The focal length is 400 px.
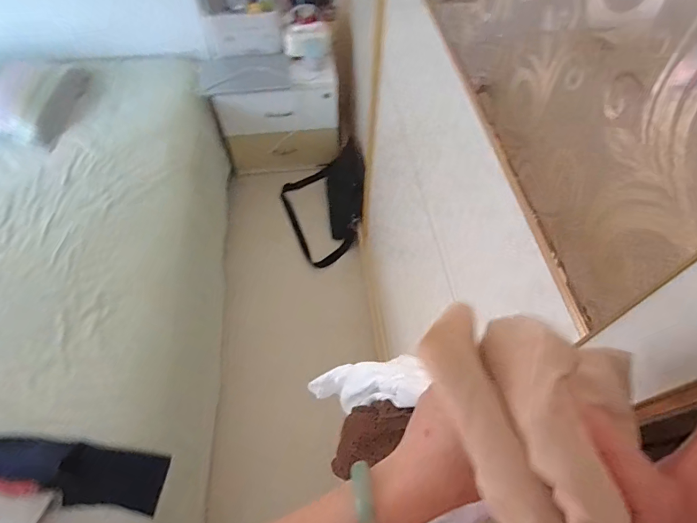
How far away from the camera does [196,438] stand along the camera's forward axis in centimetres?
111.0

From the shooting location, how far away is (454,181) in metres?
0.54

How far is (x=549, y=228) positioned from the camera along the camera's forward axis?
0.33m

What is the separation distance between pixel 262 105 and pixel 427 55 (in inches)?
49.56

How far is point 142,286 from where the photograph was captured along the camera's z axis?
3.407ft

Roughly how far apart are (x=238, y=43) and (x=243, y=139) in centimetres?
39.1

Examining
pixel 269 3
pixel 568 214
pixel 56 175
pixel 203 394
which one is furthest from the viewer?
pixel 269 3

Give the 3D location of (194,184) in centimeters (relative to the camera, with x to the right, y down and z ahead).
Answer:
(-55.2, -27.7, 142.2)

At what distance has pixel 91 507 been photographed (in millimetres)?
780

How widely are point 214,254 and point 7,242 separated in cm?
59.9

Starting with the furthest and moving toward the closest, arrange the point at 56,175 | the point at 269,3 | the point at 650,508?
the point at 269,3 → the point at 56,175 → the point at 650,508

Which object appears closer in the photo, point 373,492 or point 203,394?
point 373,492

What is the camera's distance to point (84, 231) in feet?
3.78

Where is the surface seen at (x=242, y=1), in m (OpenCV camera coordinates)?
(-0.430, -1.056, 1.612)

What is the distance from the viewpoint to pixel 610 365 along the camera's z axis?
0.20 m

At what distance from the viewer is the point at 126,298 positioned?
102.7 centimetres

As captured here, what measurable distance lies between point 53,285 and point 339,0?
148.1cm

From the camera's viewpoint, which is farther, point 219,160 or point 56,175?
point 219,160

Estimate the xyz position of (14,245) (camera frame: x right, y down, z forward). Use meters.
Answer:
(-0.975, -0.048, 1.155)

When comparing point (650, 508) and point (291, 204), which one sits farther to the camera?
point (291, 204)

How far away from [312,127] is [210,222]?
2.146 feet

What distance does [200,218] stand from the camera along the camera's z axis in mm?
1407

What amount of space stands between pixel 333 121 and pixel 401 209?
1014mm
